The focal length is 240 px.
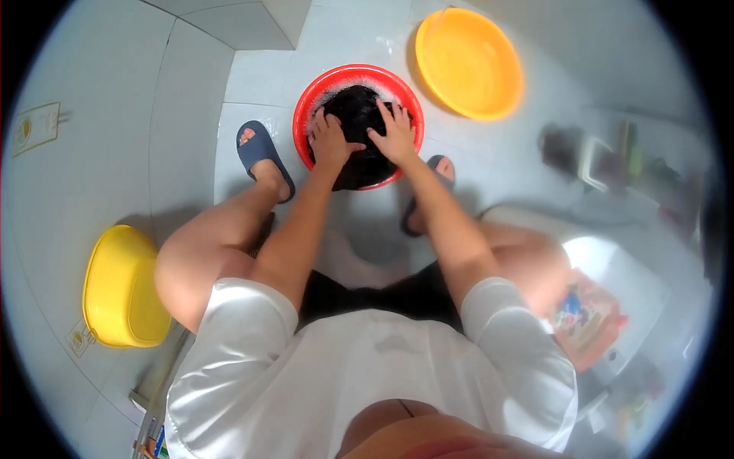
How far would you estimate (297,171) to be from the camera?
0.80m

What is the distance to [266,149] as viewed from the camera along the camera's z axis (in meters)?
0.68

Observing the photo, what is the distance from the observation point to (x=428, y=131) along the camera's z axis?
0.74 metres

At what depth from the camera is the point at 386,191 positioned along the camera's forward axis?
0.80 m

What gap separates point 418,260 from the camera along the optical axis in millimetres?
845

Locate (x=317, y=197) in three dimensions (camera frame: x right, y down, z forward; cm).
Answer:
(-7.4, -5.0, 42.4)

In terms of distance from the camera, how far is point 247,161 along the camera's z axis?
2.182 ft

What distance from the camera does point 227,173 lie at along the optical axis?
0.69 meters

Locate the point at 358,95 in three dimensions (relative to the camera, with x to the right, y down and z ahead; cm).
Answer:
(0.0, -36.4, 59.2)

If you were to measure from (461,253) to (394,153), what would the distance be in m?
0.27

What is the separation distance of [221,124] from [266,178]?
0.30 m

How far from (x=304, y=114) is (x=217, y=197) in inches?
16.89

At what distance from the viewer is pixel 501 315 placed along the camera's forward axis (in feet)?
0.79

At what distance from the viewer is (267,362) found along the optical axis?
0.686 ft

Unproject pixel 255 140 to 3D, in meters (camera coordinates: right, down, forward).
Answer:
(-0.324, -0.266, 0.660)

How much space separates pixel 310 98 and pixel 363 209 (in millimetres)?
389
